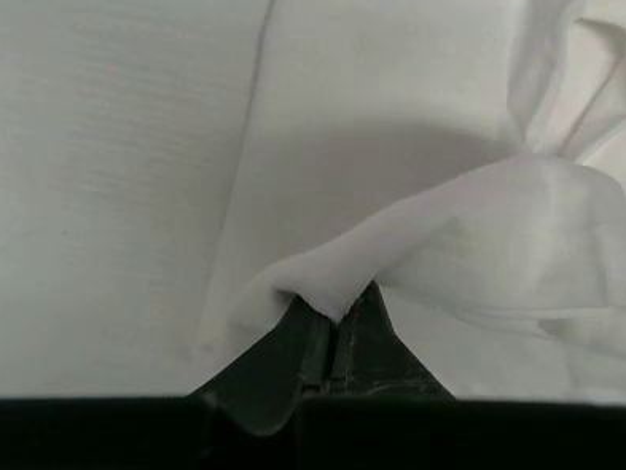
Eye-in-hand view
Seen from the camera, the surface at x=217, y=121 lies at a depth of twenty-four centimetres.
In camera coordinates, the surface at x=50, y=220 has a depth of twenty-five centimetres.
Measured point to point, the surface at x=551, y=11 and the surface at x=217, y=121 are thirteen centimetres apart.
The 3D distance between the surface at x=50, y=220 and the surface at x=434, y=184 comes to fifteen centimetres.
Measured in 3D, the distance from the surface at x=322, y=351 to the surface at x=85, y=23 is seventeen centimetres.
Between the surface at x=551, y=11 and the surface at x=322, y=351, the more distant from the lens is the surface at x=551, y=11.
